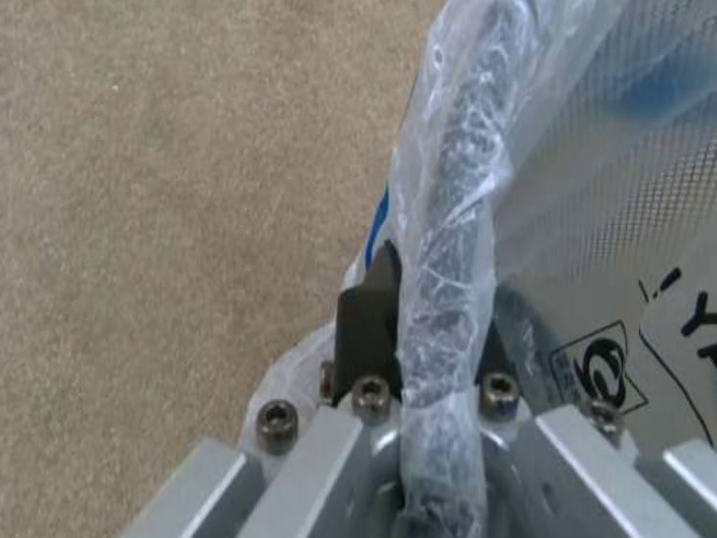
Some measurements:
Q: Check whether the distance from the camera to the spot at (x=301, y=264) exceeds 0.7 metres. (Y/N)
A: N
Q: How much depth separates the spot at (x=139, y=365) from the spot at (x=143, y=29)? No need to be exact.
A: approx. 0.08 metres
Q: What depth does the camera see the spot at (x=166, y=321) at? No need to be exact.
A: approx. 0.34 metres
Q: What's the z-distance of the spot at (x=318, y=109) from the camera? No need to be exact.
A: approx. 0.42 metres
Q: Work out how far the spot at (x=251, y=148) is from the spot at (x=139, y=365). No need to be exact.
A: approx. 0.16 metres
